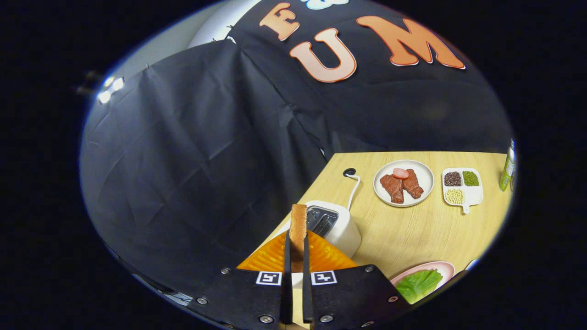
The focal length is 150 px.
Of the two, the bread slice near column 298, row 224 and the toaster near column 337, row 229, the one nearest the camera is the bread slice.
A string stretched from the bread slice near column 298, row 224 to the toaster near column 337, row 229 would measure 121 millimeters.
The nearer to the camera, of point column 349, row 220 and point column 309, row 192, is point column 349, row 220.
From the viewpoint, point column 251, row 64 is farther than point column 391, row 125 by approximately 185 millimeters.
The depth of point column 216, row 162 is 703 millimeters.
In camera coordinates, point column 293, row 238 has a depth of 128 millimeters.
